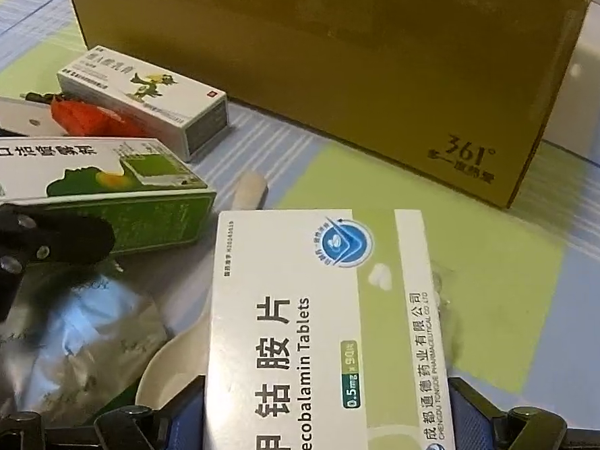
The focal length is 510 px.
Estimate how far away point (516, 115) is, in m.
0.22
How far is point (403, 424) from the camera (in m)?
0.12
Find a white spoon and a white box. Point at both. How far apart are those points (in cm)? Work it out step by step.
White spoon: at (182, 357), depth: about 18.9 cm
White box: at (328, 397), depth: about 12.6 cm
Difference across the image: about 5.6 cm
Depth difference = 18.9 - 12.6 = 6.3 cm
Straight-line distance = sqrt(difference across the image^2 + depth difference^2) = sqrt(5.6^2 + 6.3^2) = 8.4 cm
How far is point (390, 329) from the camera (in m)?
0.14
